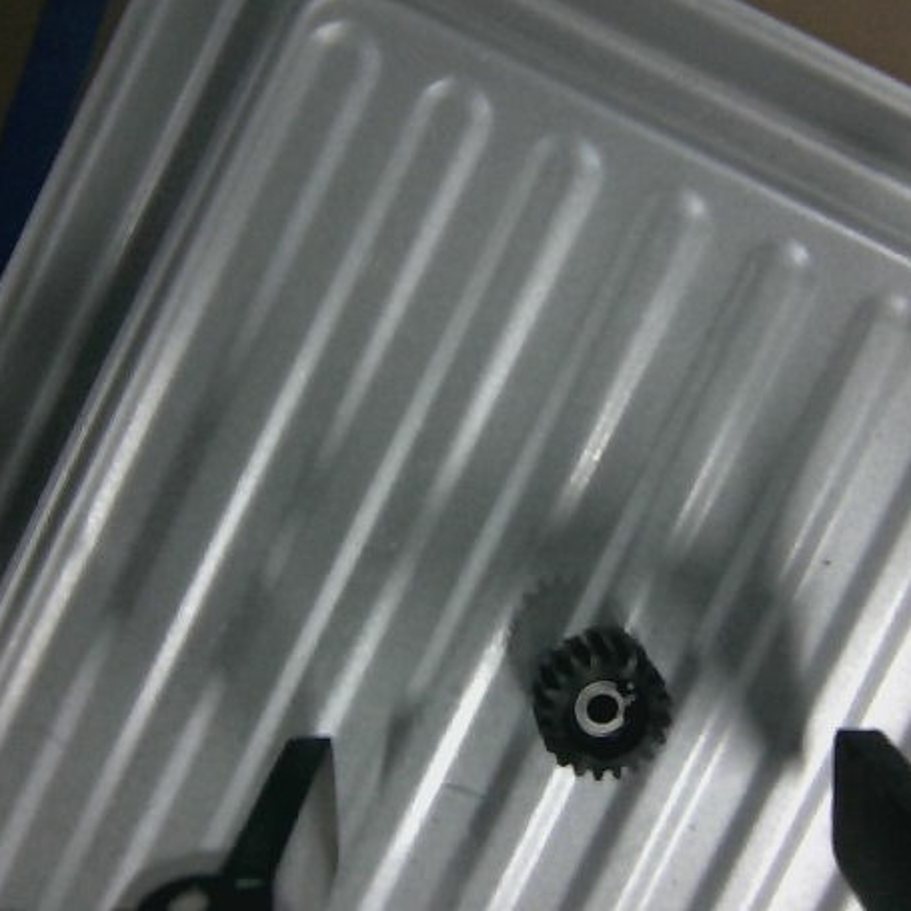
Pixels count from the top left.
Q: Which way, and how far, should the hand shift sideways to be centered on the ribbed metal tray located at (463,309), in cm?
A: About 2.0 centimetres to the left, I think.
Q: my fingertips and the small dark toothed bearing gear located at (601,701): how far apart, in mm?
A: approx 19 millimetres
